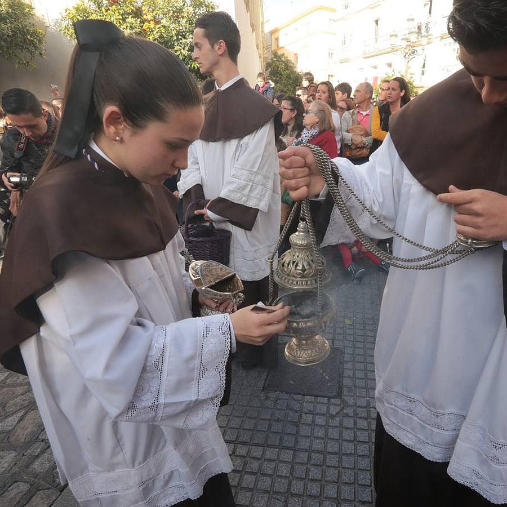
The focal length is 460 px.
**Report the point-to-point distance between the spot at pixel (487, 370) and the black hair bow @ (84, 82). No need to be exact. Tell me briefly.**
Approximately 915 mm.

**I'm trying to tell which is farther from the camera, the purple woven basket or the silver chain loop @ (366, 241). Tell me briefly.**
The more distant is the purple woven basket.

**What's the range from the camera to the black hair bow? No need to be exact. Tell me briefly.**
It's 804 mm away.

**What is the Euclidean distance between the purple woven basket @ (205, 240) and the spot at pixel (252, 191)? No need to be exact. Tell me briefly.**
roughly 251 mm

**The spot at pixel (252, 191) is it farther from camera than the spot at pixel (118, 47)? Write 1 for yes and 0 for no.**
1

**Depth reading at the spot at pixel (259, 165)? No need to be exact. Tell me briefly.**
Maybe 1719 mm.

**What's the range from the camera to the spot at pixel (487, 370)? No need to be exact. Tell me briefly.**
The spot at pixel (487, 370) sits about 902 mm away.

